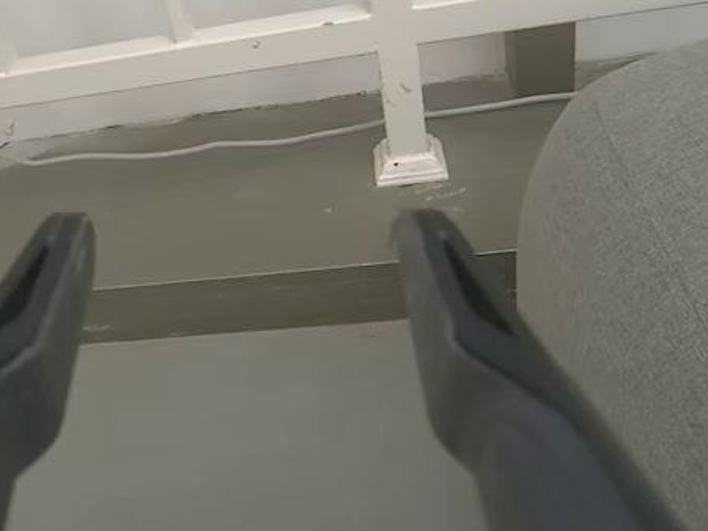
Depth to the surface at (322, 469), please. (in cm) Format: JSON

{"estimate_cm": 64.6}

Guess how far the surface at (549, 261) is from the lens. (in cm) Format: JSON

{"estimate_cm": 42.4}

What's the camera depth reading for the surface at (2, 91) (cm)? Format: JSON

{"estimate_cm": 73.1}

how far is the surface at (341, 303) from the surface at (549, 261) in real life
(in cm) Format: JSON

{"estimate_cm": 33.9}

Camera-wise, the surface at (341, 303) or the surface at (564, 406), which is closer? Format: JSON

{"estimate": "surface at (564, 406)"}

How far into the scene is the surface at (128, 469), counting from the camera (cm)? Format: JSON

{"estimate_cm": 66.3}

